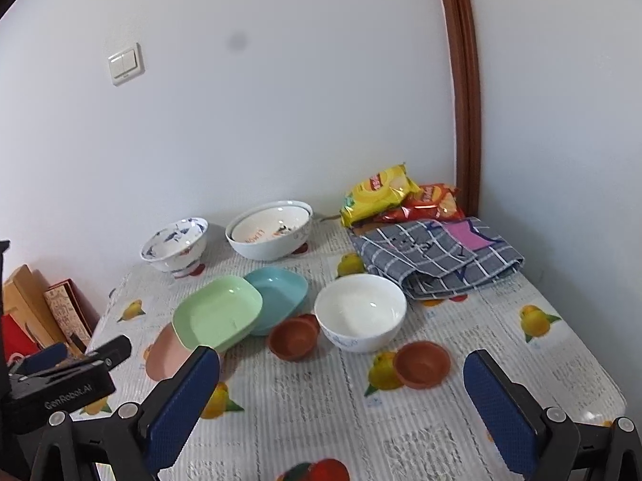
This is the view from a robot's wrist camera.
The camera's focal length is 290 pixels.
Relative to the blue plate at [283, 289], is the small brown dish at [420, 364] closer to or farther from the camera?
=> Closer.
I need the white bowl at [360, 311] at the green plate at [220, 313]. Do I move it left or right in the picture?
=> Left.
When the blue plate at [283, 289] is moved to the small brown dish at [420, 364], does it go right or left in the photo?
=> Right.
